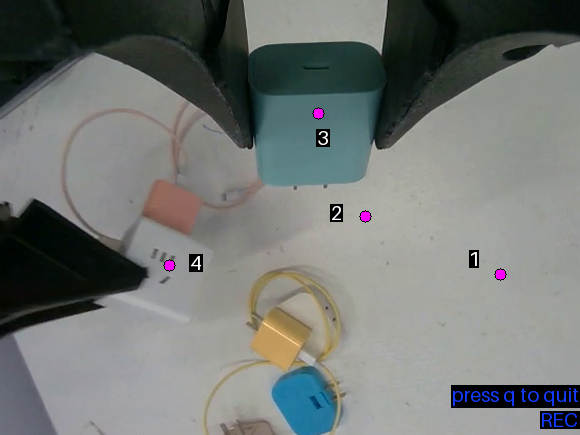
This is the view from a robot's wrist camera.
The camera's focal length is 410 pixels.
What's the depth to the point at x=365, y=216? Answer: approx. 36.0cm
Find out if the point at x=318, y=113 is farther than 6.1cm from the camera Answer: yes
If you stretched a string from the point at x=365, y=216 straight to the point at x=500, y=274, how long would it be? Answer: approx. 11.8cm
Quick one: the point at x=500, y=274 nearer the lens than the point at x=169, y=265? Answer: no
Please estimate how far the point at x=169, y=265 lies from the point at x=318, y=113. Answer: approx. 19.6cm
